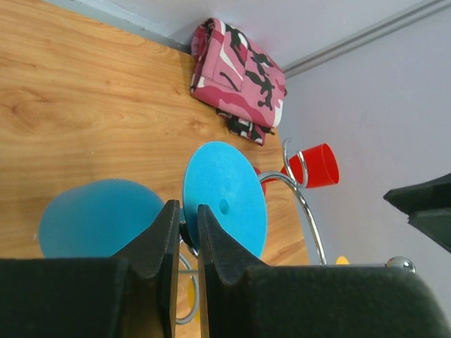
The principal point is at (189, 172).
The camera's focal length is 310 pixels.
What is the position of the red cup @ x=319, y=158 in m, measured from the camera along the axes x right, y up, z backward?
=> (0.244, 0.026, -0.569)
